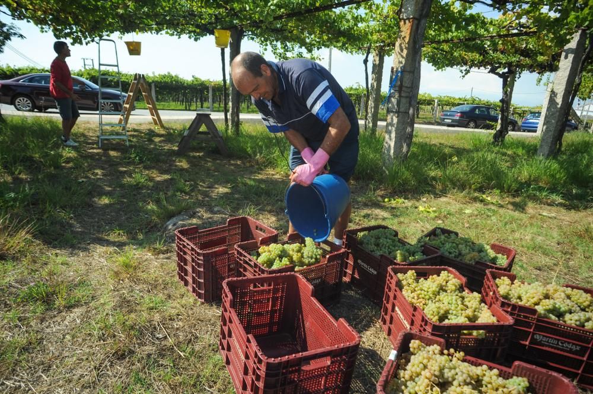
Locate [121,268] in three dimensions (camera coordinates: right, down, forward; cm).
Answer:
(-141, 57, 270)

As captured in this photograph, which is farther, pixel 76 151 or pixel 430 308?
pixel 76 151

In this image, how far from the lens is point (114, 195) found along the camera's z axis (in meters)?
4.39

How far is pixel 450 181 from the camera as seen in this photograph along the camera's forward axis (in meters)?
5.46

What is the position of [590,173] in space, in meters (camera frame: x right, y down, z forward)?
(5.05, -0.41, 5.78)

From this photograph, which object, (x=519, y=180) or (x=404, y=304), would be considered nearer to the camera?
(x=404, y=304)

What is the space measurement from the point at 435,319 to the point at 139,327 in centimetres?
181

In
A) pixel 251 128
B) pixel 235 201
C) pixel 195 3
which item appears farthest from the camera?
pixel 251 128

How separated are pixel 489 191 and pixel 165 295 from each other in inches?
198

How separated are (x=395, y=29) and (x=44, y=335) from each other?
9884 millimetres

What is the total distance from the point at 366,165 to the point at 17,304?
189 inches

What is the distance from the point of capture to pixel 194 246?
2447 mm

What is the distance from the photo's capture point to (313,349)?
1.99 meters

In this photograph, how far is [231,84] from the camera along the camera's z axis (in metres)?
9.03

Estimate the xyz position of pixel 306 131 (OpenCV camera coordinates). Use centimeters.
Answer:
(8, -55, 284)

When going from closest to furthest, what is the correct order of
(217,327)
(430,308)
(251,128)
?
(430,308)
(217,327)
(251,128)

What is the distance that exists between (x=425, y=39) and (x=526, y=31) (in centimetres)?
474

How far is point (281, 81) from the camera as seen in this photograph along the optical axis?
2529mm

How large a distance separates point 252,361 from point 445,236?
86.6 inches

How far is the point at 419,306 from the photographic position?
1969mm

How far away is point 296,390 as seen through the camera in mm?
1492

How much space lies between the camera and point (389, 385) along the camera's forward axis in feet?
4.97

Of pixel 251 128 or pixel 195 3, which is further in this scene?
pixel 251 128
